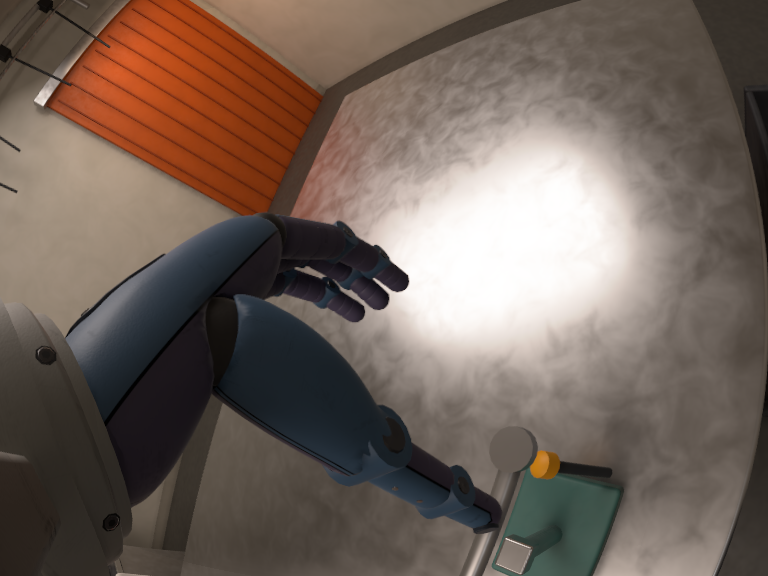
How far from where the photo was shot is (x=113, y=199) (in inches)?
106.85

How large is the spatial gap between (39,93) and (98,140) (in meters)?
0.770

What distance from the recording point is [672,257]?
38.7 cm

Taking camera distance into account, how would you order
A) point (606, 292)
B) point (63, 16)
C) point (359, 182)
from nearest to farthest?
point (606, 292) → point (359, 182) → point (63, 16)

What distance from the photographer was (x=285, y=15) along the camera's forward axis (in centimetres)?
314.0

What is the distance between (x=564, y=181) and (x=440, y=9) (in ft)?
10.325

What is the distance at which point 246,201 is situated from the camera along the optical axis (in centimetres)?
358.7

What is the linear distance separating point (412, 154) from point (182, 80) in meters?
3.393

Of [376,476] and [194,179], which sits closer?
[376,476]

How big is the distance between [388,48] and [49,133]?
3353mm

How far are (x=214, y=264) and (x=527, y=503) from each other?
43.0 cm

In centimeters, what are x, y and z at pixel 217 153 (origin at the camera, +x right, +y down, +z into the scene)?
(-163.6, -132.2, 332.9)

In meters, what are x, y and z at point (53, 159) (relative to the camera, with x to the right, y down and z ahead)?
(-2.855, -1.110, 2.268)

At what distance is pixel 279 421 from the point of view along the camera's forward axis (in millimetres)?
86

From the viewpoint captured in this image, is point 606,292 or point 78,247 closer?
point 606,292

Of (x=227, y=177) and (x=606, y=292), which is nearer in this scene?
(x=606, y=292)

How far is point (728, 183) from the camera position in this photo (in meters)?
0.348

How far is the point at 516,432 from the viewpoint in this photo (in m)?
0.227

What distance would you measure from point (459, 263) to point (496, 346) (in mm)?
170

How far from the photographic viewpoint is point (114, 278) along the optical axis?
9.076ft

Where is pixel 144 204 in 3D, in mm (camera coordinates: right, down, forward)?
(-2177, -759, 2925)

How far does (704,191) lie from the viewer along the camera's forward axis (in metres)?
0.373

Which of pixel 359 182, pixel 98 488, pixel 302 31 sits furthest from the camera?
pixel 302 31
